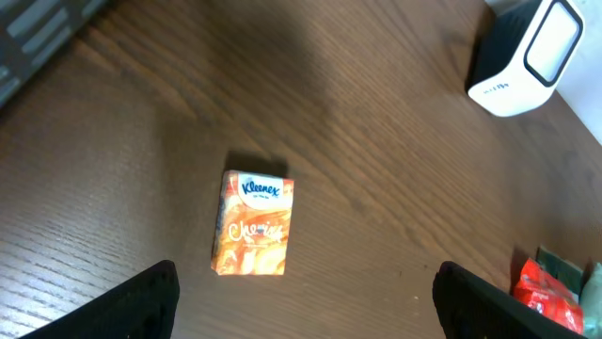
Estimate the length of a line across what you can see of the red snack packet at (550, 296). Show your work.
Real span ≈ 10.2 cm
Endpoints: (520, 276), (582, 318)
Span in pixels = √((582 - 520)² + (318 - 276)²) = 75 px
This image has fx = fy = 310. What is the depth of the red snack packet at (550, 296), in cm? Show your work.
Depth = focal length · real span / span in pixels = 310 · 10.2 / 75 = 42.2 cm
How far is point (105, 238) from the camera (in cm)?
20.5
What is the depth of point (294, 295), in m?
0.27
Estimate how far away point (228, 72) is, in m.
0.25
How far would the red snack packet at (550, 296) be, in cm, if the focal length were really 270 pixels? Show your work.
Depth = focal length · real span / span in pixels = 270 · 10.2 / 75 = 36.7 cm
